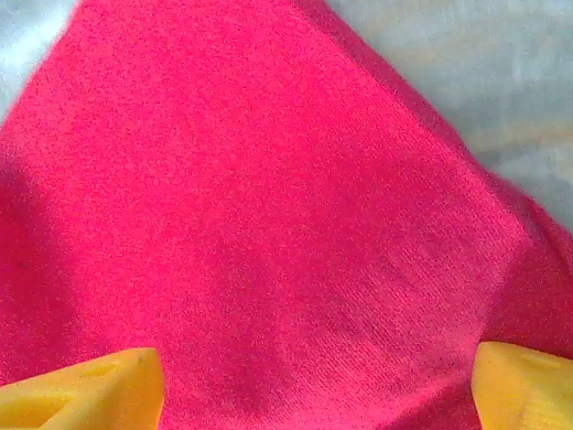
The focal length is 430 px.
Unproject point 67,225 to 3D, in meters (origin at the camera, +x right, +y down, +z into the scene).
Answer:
(-0.073, 0.003, 0.147)

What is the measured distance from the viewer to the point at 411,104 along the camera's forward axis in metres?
0.101

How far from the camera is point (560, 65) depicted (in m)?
0.090

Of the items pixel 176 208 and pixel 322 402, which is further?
pixel 176 208

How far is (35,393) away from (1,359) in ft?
0.250

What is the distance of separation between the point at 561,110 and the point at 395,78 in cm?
3.8

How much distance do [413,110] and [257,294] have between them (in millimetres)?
62

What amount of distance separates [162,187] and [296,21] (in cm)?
6.3

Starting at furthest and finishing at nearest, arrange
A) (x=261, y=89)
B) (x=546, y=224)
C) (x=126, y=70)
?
(x=126, y=70)
(x=261, y=89)
(x=546, y=224)

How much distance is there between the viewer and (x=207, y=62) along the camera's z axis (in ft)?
0.424

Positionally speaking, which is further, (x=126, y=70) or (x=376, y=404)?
(x=126, y=70)

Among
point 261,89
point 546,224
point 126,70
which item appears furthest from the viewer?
point 126,70

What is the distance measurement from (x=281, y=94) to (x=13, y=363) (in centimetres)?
11.4

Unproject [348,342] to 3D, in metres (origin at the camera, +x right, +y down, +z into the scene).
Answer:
(0.015, 0.030, 0.102)

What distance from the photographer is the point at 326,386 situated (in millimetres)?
103

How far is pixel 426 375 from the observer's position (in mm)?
96

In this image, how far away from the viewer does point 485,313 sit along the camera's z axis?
9.1 centimetres

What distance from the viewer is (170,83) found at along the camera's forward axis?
0.441 feet

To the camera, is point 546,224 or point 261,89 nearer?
point 546,224

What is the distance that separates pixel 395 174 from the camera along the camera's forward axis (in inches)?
4.05

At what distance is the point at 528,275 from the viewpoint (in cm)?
8.7

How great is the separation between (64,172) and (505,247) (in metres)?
0.137

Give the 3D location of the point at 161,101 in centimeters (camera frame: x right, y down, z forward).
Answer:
(-3.9, -3.5, 13.5)
